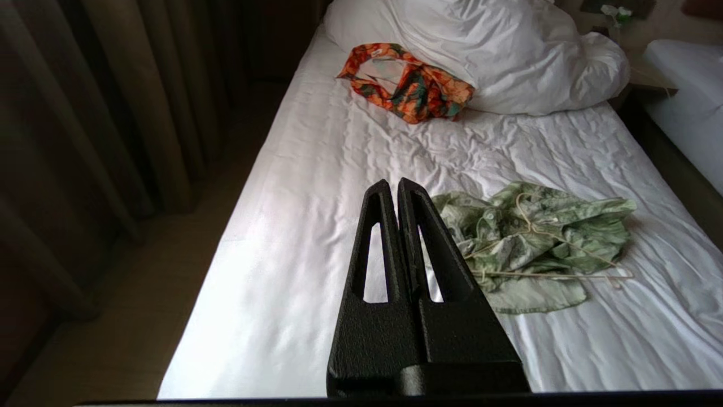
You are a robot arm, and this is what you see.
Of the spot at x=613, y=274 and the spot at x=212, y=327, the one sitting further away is the spot at x=613, y=274.
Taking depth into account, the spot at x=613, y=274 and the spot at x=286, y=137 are 86.0 centimetres apart.
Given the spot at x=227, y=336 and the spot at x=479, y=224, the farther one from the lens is the spot at x=479, y=224.
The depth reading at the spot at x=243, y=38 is 202.5 centimetres.
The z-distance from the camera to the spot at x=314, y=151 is 98.0 centimetres.
